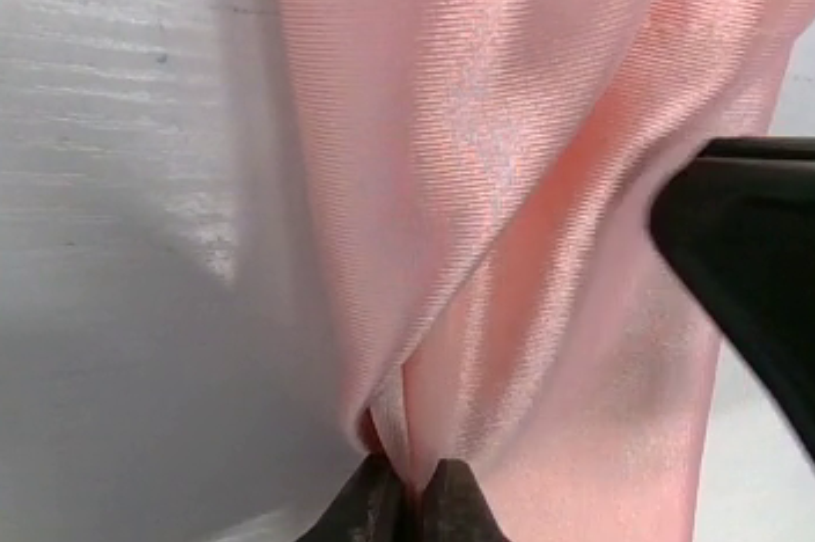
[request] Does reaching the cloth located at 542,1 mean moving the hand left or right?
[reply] Right
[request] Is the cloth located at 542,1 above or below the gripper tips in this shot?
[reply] Above
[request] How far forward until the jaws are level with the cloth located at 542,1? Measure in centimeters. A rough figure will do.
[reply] 2 centimetres
